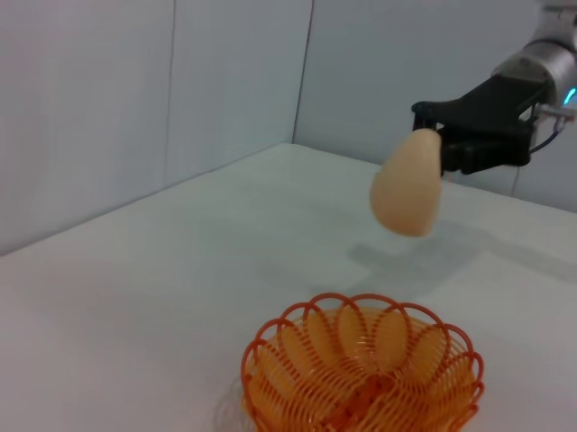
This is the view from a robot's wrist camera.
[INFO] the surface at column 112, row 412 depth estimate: 33.9 cm
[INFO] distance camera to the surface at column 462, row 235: 71.6 cm
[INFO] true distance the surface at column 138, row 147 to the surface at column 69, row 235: 13.2 cm
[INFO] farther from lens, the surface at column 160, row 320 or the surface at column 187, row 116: the surface at column 187, row 116
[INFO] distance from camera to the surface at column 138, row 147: 61.7 cm
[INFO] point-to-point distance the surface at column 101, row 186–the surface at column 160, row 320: 21.0 cm
